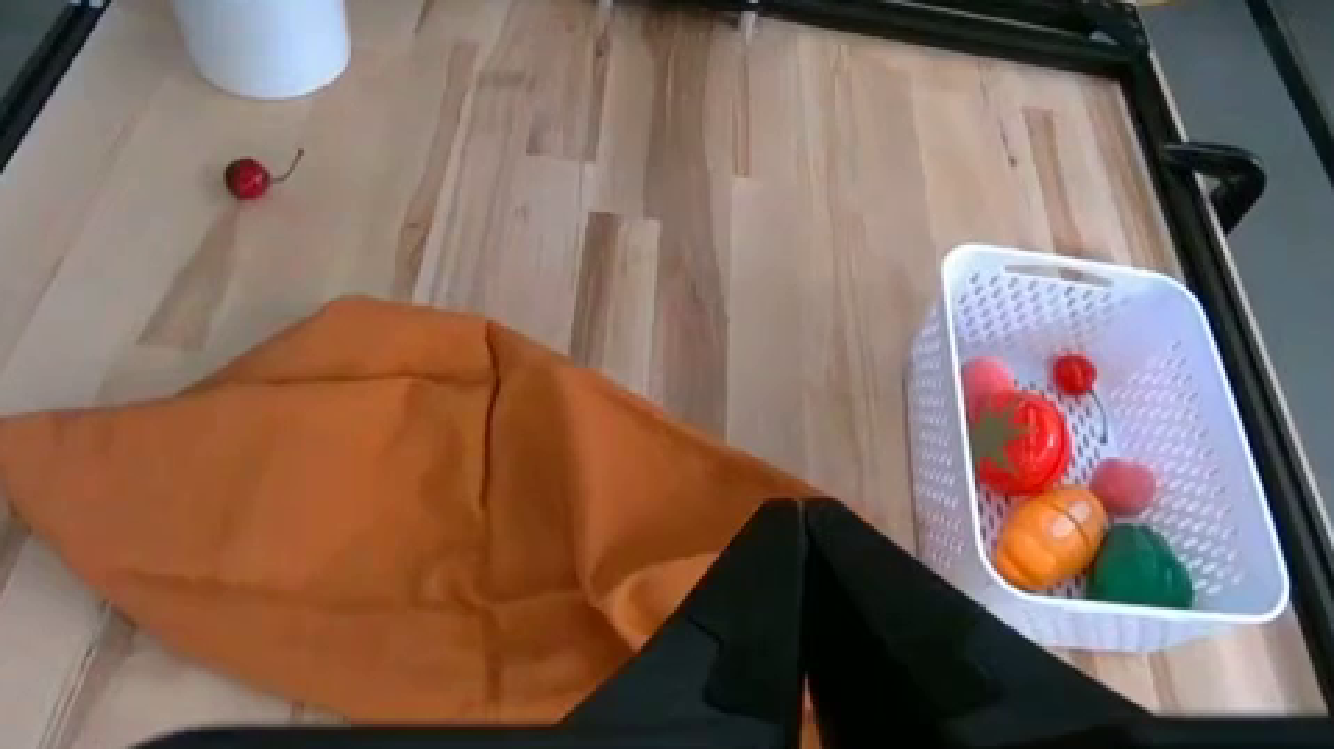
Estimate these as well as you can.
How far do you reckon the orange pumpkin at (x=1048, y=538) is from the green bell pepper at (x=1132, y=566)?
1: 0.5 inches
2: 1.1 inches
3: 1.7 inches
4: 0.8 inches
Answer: 3
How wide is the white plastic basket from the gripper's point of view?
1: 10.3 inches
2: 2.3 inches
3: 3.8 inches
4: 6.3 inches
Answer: 4
